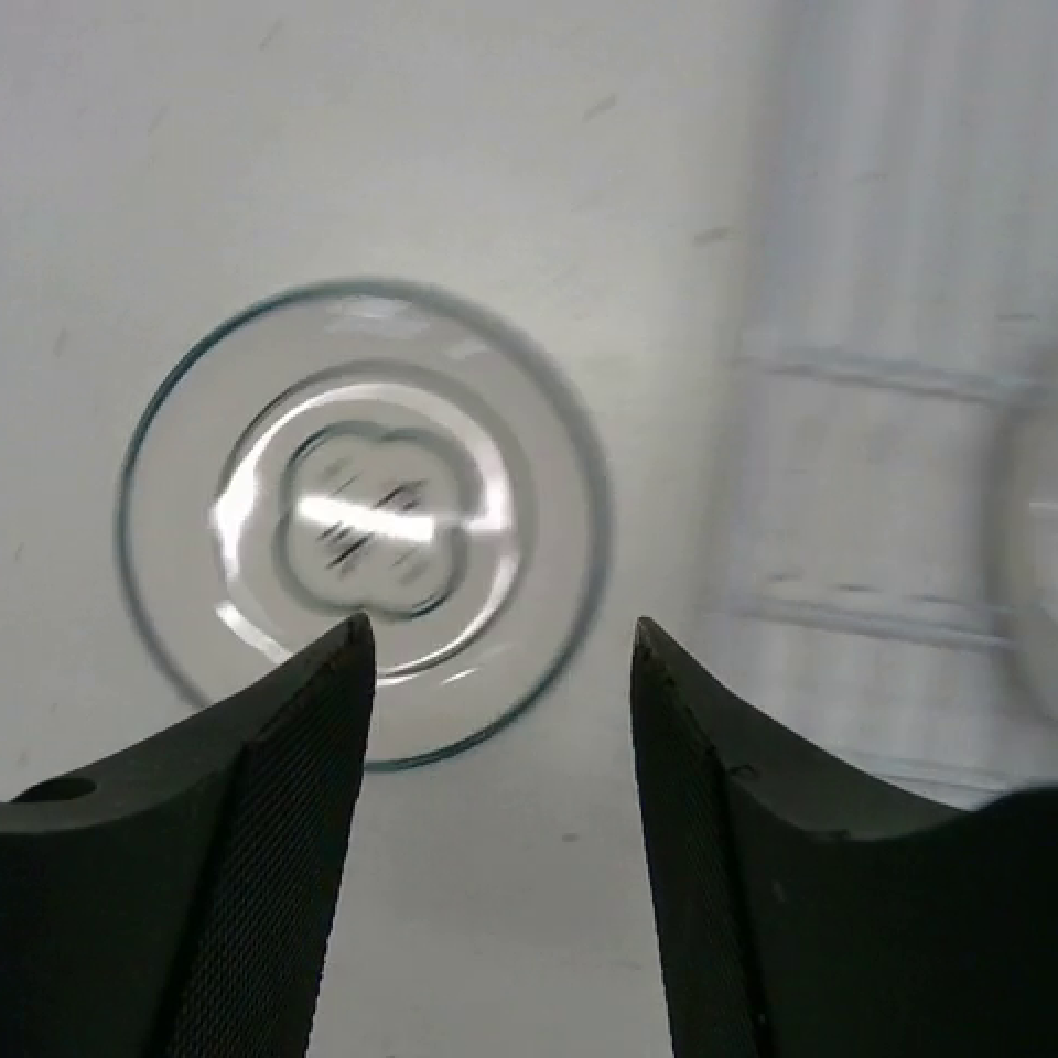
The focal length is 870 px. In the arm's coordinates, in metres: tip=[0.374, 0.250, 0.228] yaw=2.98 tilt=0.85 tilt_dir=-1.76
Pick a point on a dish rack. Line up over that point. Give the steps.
Dish rack: pixel (984, 159)
Where the gripper would land: (509, 564)
Error right in the image ≈ 0.203 m
Error up in the image ≈ 0.174 m
Image right, in the arm's axes = (cos(yaw), sin(yaw)) = (cos(2.98), sin(2.98)) = (-0.987, 0.161)
Image up, in the arm's axes = (-sin(yaw), cos(yaw)) = (-0.161, -0.987)
Move = error right × image right + error up × image up = 0.203 × (-0.987, 0.161) + 0.174 × (-0.161, -0.987) = (-0.228, -0.139) m
Target = tip + move = (0.374, 0.250) + (-0.228, -0.139) = (0.146, 0.111) m
Distance to move = √((-0.228)² + (-0.139)²) = 0.267 m
Lined up already (within 0.02 m)? 0.267 ≥ 0.02, so no
